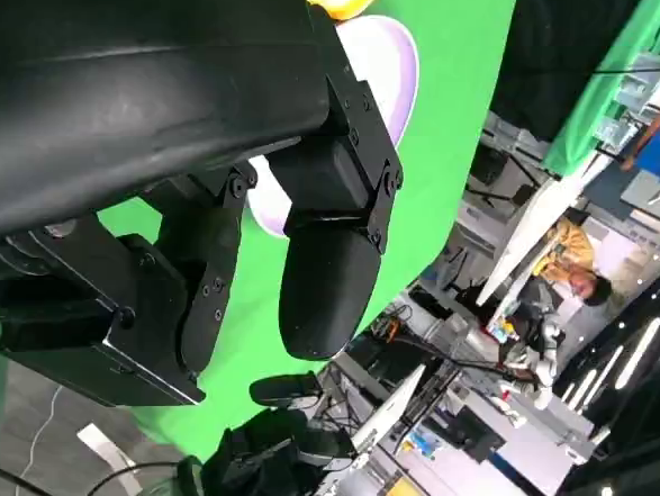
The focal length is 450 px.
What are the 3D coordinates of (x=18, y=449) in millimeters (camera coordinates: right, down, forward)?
(-946, 614, 1350)

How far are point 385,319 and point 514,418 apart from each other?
1.05 meters

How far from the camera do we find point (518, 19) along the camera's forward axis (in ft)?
2.82

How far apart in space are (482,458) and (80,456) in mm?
2605

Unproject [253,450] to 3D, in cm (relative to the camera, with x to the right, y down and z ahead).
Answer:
(-5.4, 14.5, 31.6)

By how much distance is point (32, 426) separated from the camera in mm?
1338

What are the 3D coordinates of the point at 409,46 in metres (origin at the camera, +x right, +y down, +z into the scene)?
(0.065, -0.166, 0.360)

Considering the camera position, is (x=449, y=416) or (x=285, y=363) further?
(x=449, y=416)

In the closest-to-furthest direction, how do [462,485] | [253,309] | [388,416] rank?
[253,309]
[388,416]
[462,485]

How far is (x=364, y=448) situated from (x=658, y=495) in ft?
7.87

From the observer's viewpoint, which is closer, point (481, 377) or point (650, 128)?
point (650, 128)

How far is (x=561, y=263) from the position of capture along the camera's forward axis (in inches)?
106.85

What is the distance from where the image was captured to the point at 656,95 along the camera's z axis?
860 millimetres

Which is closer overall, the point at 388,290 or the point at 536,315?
the point at 388,290

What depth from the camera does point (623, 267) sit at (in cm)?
407.8

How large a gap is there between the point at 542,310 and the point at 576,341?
2070mm

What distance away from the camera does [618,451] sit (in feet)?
11.07

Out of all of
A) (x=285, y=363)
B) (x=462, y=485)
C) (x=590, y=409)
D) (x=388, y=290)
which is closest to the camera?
(x=285, y=363)

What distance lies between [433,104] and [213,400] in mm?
434

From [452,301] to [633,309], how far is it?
2.18 meters

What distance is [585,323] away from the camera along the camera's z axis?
4.26 metres

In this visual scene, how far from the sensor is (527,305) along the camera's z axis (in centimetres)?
279.3

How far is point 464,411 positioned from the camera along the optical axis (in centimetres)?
316.4
